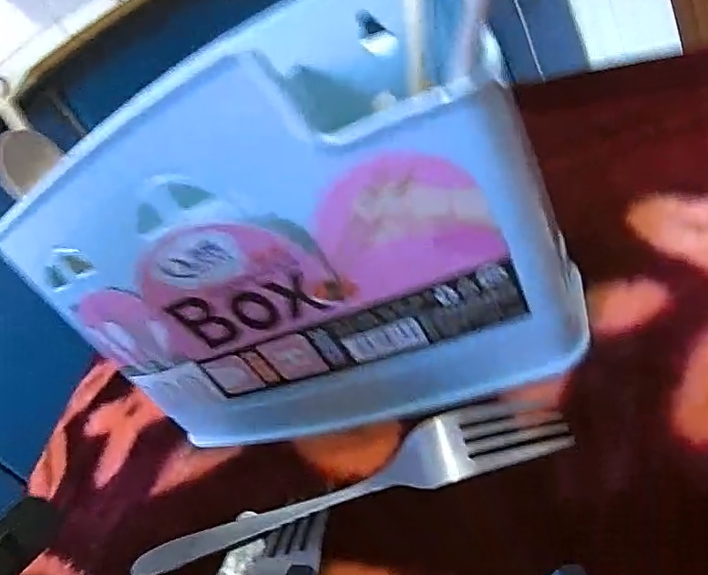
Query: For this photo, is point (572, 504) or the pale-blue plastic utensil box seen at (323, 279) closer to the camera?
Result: Point (572, 504).
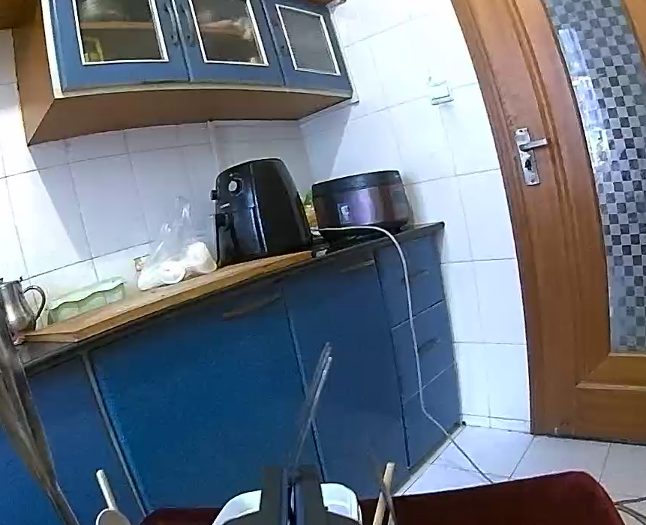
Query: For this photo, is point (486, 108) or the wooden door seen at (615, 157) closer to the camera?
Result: The wooden door seen at (615, 157).
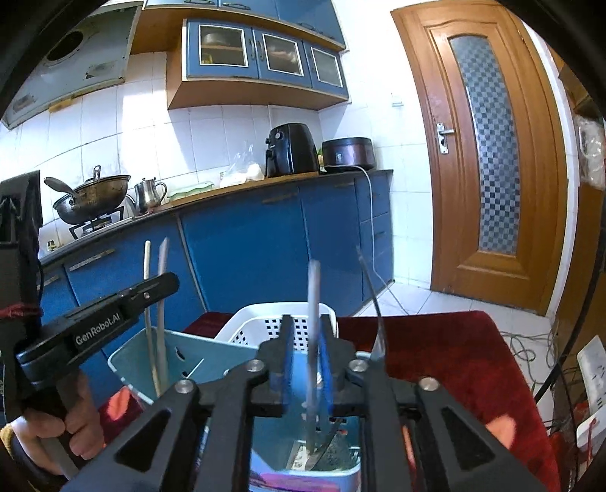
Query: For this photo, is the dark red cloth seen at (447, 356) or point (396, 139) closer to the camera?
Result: The dark red cloth seen at (447, 356).
